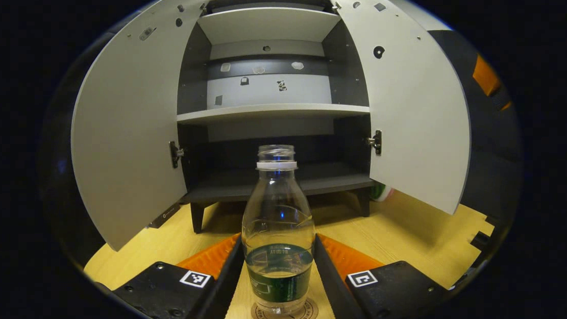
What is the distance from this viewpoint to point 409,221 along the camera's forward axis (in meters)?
0.333

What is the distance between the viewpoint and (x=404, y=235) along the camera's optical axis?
283 millimetres

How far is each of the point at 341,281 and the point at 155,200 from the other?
0.928 feet

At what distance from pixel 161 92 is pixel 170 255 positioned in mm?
401

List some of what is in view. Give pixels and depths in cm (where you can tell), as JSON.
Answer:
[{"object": "grey cabinet", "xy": [272, 111], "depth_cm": 32.1}, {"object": "round brown coaster", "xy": [309, 315]}, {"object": "clear plastic bottle", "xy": [277, 220]}]

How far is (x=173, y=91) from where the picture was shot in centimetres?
26.6

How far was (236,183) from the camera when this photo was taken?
0.401 m

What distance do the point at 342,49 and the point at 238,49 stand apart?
409 mm

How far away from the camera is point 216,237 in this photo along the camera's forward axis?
1.153ft

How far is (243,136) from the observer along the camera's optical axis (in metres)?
0.560

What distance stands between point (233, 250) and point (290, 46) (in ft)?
2.541

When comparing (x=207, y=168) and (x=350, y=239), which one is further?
(x=207, y=168)

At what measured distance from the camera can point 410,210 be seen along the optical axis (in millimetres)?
389

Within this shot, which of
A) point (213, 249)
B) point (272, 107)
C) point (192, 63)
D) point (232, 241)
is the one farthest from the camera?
point (192, 63)

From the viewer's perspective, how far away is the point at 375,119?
0.328 meters

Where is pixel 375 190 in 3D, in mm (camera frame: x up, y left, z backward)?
(-111, -305, -468)

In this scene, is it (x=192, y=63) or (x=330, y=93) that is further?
(x=330, y=93)

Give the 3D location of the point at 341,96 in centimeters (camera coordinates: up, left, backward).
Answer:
(25.6, -20.5, -51.5)
